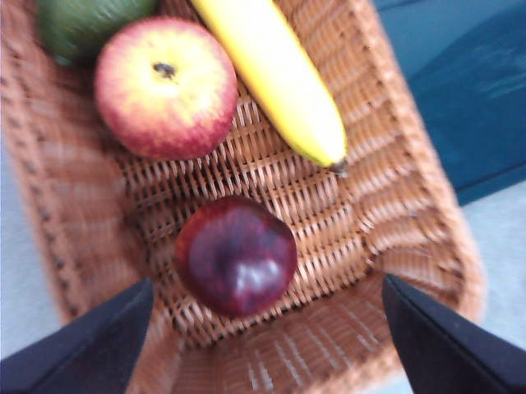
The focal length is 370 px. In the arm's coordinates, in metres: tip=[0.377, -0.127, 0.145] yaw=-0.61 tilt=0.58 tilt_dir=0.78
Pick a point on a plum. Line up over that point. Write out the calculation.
Plum: at (236, 255)
Going straight down, the gripper lands at: (259, 284)
Gap right in the image ≈ -0.011 m
Gap up in the image ≈ 0.013 m
Image right, in the arm's axes = (cos(yaw), sin(yaw)) = (cos(-0.61), sin(-0.61)) = (0.820, -0.573)
Image up, in the arm's axes = (-sin(yaw), cos(yaw)) = (0.573, 0.820)
Move = gap right × image right + gap up × image up = -0.011 × (0.820, -0.573) + 0.013 × (0.573, 0.820) = (-0.002, 0.017) m
Goal = tip + move = (0.377, -0.127) + (-0.002, 0.017) = (0.375, -0.110) m
Distance to move = √((-0.002)² + 0.017²) = 0.017 m
Lined up before moving (within 0.02 m)? 0.017 < 0.02, so yes
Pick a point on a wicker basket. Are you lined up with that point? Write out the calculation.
Wicker basket: at (386, 230)
Going straight down, the gripper lands at: (259, 284)
Gap right in the image ≈ 0.081 m
Gap up in the image ≈ 0.031 m
Image right, in the arm's axes = (cos(yaw), sin(yaw)) = (cos(-0.61), sin(-0.61)) = (0.820, -0.573)
Image up, in the arm's axes = (-sin(yaw), cos(yaw)) = (0.573, 0.820)
Move = gap right × image right + gap up × image up = 0.081 × (0.820, -0.573) + 0.031 × (0.573, 0.820) = (0.084, -0.021) m
Goal = tip + move = (0.377, -0.127) + (0.084, -0.021) = (0.461, -0.148) m
Distance to move = √(0.084² + (-0.021)²) = 0.087 m
Lined up (within 0.02 m)? 0.087 ≥ 0.02, so no
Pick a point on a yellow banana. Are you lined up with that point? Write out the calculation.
Yellow banana: at (275, 74)
Going straight down, the gripper lands at: (259, 284)
Gap right in the image ≈ 0.011 m
Gap up in the image ≈ 0.114 m
Image right, in the arm's axes = (cos(yaw), sin(yaw)) = (cos(-0.61), sin(-0.61)) = (0.820, -0.573)
Image up, in the arm's axes = (-sin(yaw), cos(yaw)) = (0.573, 0.820)
Move = gap right × image right + gap up × image up = 0.011 × (0.820, -0.573) + 0.114 × (0.573, 0.820) = (0.074, 0.087) m
Goal = tip + move = (0.377, -0.127) + (0.074, 0.087) = (0.451, -0.040) m
Distance to move = √(0.074² + 0.087²) = 0.114 m
Lined up (within 0.02 m)? 0.114 ≥ 0.02, so no
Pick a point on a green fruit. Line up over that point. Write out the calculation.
Green fruit: at (86, 23)
Going straight down, the gripper lands at: (259, 284)
Gap right in the image ≈ -0.089 m
Gap up in the image ≈ 0.133 m
Image right, in the arm's axes = (cos(yaw), sin(yaw)) = (cos(-0.61), sin(-0.61)) = (0.820, -0.573)
Image up, in the arm's axes = (-sin(yaw), cos(yaw)) = (0.573, 0.820)
Move = gap right × image right + gap up × image up = -0.089 × (0.820, -0.573) + 0.133 × (0.573, 0.820) = (0.003, 0.160) m
Goal = tip + move = (0.377, -0.127) + (0.003, 0.160) = (0.380, 0.033) m
Distance to move = √(0.003² + 0.160²) = 0.160 m
Lined up before moving (within 0.02 m)? 0.160 ≥ 0.02, so no
